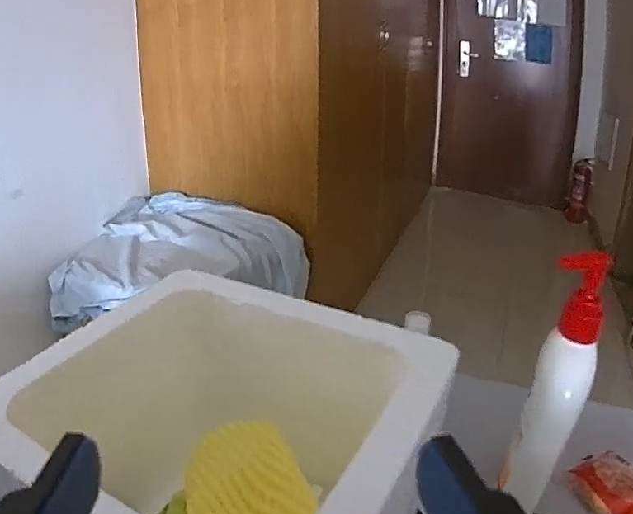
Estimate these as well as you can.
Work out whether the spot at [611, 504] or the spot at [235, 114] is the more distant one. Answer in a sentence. The spot at [235, 114] is more distant.
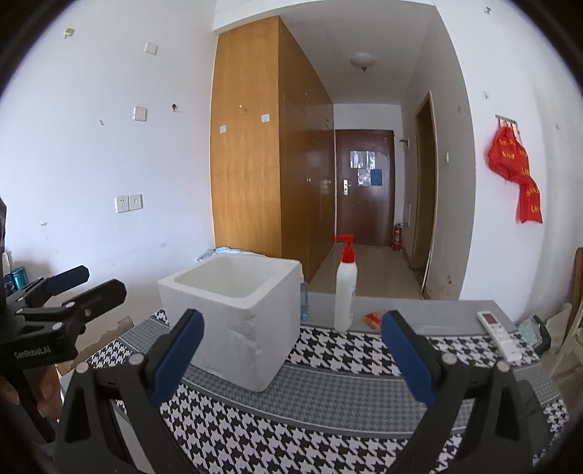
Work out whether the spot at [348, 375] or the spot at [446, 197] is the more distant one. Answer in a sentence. The spot at [446, 197] is more distant.
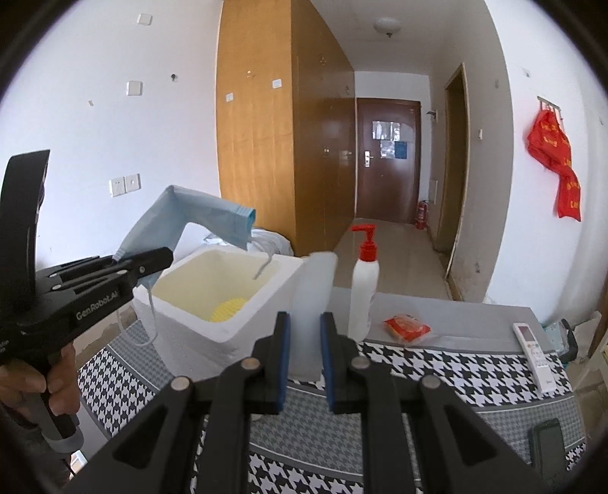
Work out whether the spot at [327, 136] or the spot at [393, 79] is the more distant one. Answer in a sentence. The spot at [393, 79] is more distant.
